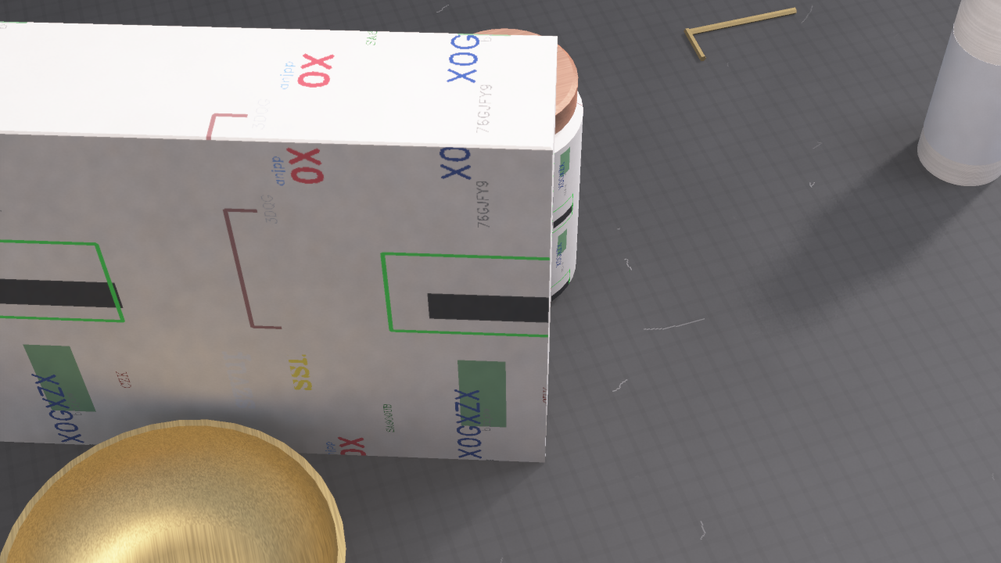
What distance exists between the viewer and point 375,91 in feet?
1.60

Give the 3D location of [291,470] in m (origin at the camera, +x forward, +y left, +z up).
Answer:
(0.581, 0.085, -0.077)

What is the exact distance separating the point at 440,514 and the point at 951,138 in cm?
31.4

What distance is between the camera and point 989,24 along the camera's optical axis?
0.65 metres

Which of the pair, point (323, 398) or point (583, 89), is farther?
point (583, 89)

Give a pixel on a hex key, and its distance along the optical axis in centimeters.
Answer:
[730, 24], 79.5 centimeters

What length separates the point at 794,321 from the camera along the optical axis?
66.4 cm

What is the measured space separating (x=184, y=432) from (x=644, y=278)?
229mm

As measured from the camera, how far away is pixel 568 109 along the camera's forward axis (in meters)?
0.58

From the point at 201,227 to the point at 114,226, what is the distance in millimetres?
32

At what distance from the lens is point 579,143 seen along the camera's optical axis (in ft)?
2.00

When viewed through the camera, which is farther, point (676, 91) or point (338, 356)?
point (676, 91)

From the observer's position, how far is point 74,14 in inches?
31.90

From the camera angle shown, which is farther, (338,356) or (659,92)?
(659,92)

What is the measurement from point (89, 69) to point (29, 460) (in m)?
0.20

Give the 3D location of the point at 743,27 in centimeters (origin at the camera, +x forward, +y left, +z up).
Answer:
(79.7, -13.5, 14.1)

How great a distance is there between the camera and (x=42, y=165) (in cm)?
48.8

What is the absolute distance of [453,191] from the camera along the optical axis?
48.7 cm
